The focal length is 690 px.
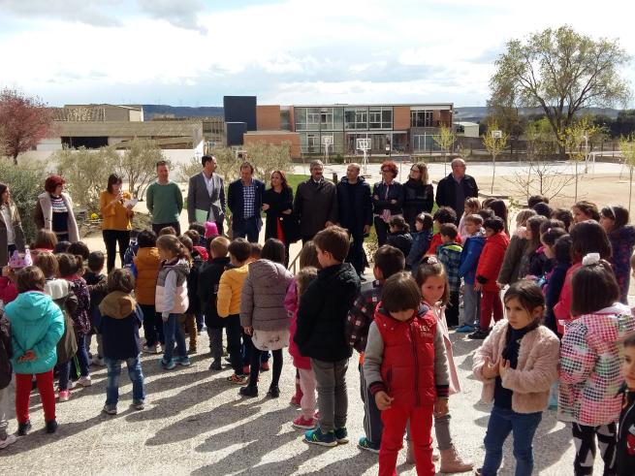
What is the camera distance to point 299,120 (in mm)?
79287

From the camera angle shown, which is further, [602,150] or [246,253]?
[602,150]

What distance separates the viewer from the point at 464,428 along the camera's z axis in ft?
16.9

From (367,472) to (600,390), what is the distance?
1501mm

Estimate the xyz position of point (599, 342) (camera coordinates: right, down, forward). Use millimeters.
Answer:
(1549, 576, 3846)

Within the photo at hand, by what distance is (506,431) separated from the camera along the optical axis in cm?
404

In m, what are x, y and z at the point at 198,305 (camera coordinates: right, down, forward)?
(-1.19, 0.68, 6.84)

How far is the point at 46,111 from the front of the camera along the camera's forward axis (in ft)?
117

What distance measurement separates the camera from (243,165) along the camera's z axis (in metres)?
9.56

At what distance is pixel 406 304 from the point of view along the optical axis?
12.4 ft

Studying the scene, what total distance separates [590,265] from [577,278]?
0.63 ft

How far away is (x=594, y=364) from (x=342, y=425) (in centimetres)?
181

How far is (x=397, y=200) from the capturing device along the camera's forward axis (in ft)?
32.8

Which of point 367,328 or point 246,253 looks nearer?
point 367,328

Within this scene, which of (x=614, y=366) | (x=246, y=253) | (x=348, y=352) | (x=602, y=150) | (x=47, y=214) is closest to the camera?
(x=614, y=366)

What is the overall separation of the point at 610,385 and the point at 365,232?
254 inches

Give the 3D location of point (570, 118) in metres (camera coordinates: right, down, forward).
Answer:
(24.49, -11.56, 67.68)

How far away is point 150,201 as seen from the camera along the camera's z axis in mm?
9841

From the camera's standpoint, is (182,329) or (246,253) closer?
(246,253)

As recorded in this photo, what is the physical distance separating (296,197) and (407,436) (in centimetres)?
568

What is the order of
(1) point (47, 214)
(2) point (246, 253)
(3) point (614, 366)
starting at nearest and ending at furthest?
(3) point (614, 366) → (2) point (246, 253) → (1) point (47, 214)

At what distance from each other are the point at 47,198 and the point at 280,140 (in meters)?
57.7

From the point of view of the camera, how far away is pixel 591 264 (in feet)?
13.9
